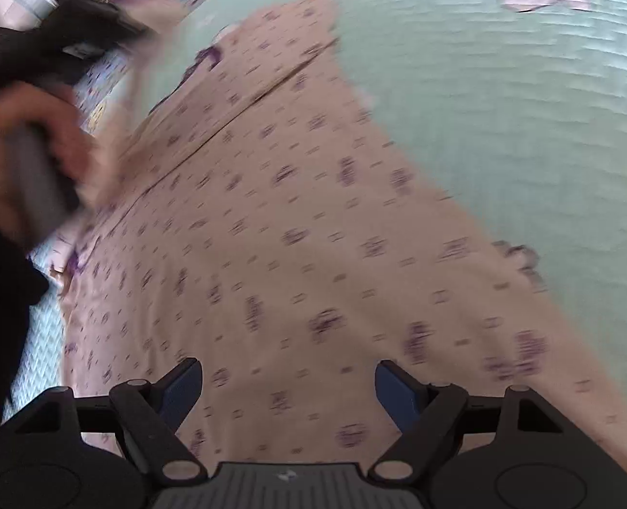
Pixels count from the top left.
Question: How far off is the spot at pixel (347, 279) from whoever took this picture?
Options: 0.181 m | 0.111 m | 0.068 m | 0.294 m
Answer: 0.181 m

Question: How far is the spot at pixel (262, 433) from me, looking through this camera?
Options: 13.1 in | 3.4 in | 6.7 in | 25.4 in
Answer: 6.7 in

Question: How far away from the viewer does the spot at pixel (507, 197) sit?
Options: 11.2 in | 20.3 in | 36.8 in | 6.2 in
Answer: 6.2 in

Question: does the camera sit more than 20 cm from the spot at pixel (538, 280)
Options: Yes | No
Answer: No

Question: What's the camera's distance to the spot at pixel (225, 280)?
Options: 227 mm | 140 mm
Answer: 227 mm

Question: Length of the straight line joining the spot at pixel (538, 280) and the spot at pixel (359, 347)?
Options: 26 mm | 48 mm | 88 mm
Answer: 88 mm

